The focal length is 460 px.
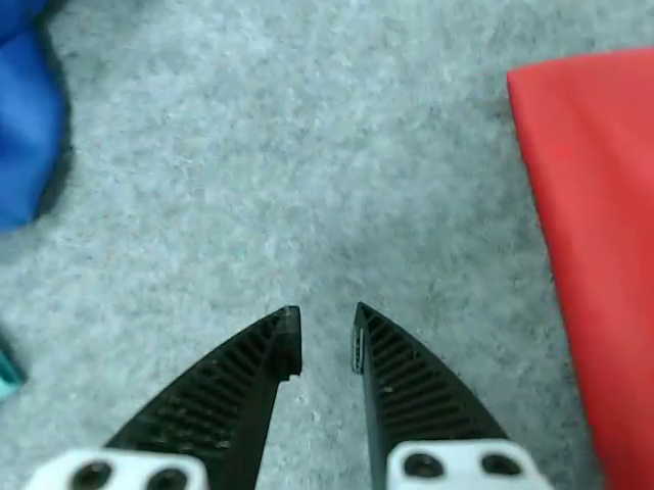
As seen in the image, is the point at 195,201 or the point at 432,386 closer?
the point at 432,386

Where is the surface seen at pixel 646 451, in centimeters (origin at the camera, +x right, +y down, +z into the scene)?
(9.3, 5.9, 12.9)

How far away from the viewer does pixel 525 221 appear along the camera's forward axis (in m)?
0.151

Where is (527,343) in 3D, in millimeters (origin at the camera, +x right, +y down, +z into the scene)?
(68, 33, 149)

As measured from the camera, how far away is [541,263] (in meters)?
0.151

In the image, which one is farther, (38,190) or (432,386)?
(38,190)

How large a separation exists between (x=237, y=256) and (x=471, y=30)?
10.8 cm

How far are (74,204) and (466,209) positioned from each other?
128mm

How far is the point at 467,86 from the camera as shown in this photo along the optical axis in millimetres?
154

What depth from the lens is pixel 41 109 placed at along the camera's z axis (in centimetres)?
14.8

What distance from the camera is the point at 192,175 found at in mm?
153

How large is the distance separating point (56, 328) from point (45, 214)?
37 mm

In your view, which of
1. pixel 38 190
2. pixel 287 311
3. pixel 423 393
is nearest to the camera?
pixel 423 393

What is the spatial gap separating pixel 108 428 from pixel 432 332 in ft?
0.354

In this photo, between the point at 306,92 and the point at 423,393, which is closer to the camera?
the point at 423,393

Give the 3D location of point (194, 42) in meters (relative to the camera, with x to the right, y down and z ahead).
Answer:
(-0.041, -0.066, 0.156)

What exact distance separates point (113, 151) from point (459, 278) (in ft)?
0.395

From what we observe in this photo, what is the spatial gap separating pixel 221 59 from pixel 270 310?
0.278 ft

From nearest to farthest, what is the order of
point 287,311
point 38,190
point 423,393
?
point 423,393 → point 287,311 → point 38,190

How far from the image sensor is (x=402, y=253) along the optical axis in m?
0.151

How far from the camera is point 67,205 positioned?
153 mm

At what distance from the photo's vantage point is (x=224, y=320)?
0.150 meters

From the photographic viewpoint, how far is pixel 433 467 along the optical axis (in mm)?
74
